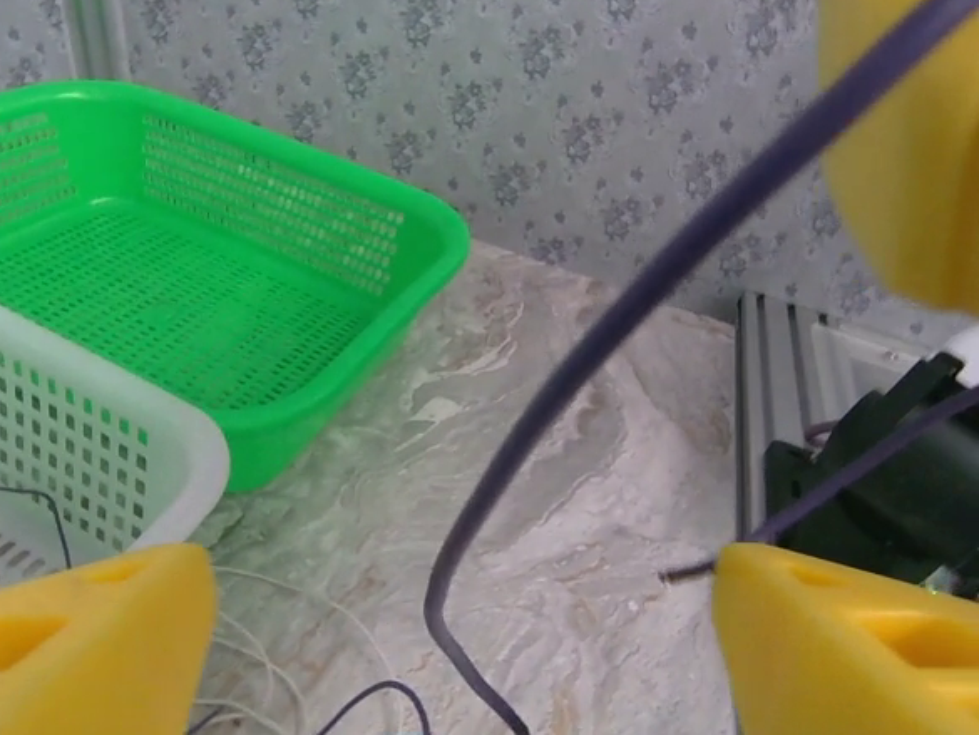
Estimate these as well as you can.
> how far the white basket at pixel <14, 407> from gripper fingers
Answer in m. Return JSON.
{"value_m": 0.29}
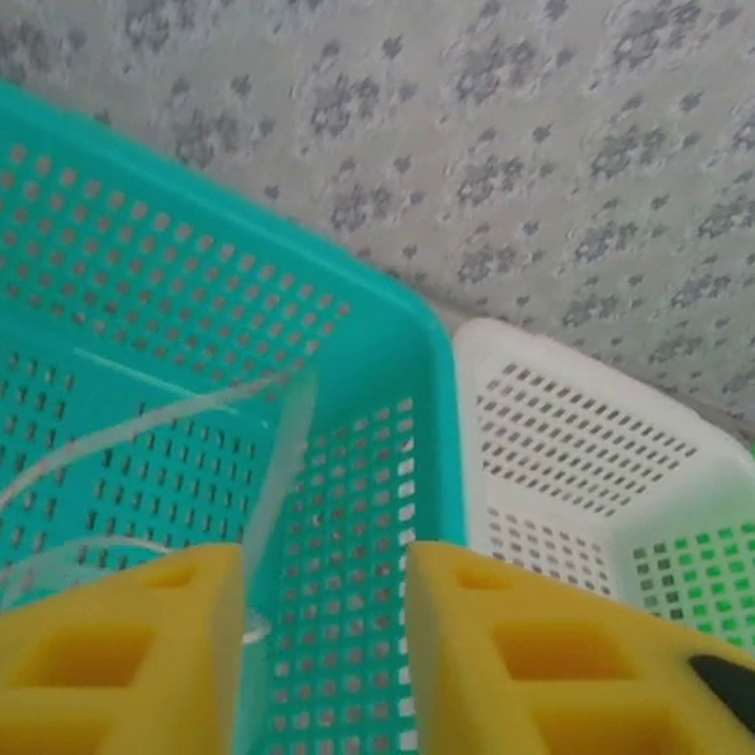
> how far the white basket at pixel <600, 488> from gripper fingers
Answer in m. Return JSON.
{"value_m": 0.43}
